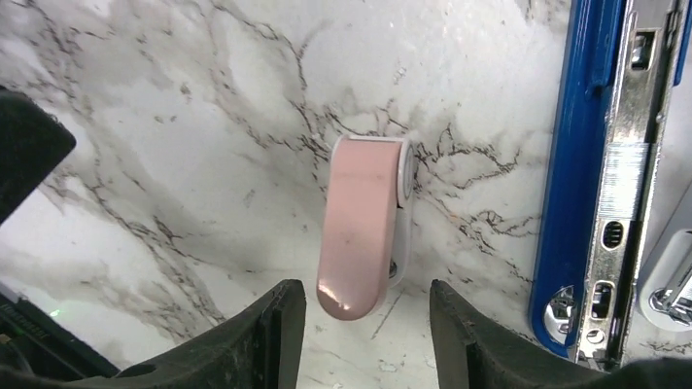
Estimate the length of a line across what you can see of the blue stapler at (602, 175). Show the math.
Physical size ≈ 3.5 cm
Endpoints: (549, 165), (653, 186)
Size in pixels = √((653 - 549)² + (186 - 165)²) = 106 px
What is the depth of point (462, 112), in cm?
16.1
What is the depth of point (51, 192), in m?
0.218
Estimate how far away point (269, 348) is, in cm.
9.8
